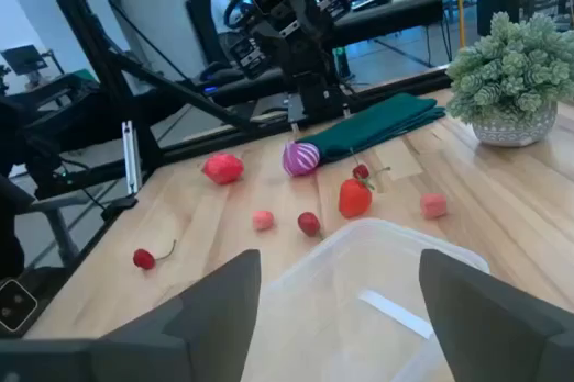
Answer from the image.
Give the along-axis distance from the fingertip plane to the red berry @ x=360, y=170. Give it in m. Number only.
0.371
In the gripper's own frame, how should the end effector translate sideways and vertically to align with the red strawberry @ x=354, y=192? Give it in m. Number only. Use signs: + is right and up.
[0.036, -0.076]
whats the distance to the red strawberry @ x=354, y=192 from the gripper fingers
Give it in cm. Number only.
29.2
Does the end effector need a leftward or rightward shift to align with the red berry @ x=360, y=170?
right
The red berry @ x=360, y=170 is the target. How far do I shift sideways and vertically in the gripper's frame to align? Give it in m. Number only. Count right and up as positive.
[0.053, -0.077]
